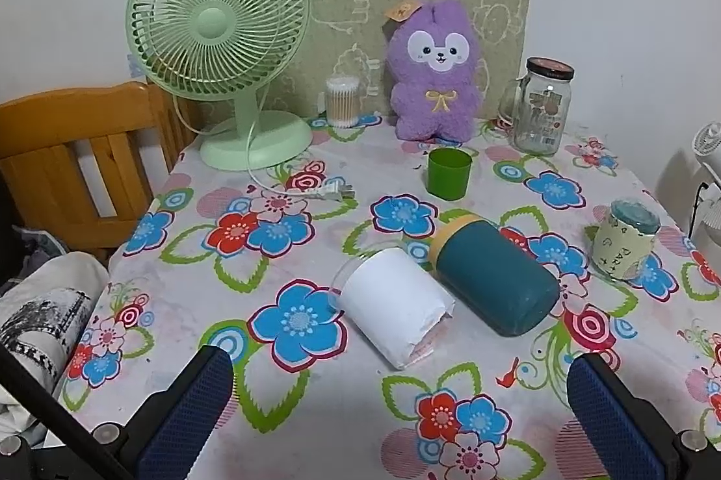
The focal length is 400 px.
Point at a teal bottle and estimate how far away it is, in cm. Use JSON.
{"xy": [488, 275], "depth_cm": 31.9}
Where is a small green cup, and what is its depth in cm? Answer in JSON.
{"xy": [448, 171], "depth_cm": 45.4}
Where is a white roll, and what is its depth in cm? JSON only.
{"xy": [394, 305], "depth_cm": 27.4}
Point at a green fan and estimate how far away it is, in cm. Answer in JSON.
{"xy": [223, 42], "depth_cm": 36.9}
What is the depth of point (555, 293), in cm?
31.2
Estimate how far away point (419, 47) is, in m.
0.539
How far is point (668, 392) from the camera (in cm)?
27.3
